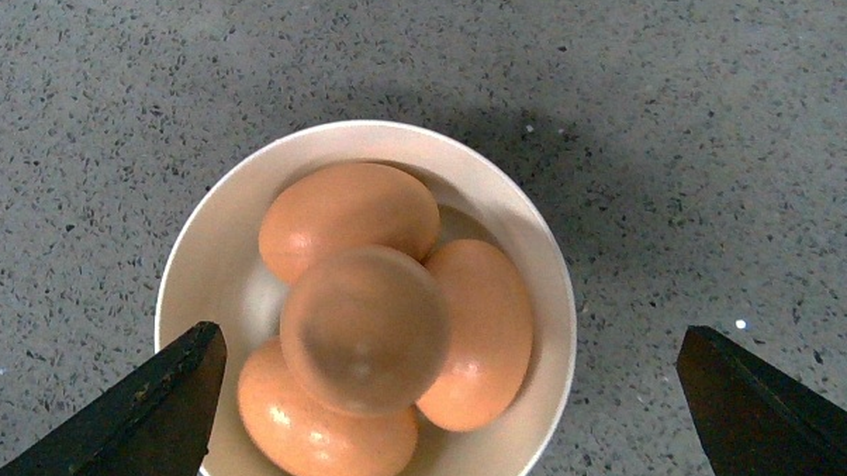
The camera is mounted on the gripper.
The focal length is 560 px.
the white bowl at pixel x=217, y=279 forward offset from the fingertips along the gripper's pointing direction:
6.6 cm
TCP lateral offset to the white bowl:
left 6.5 cm
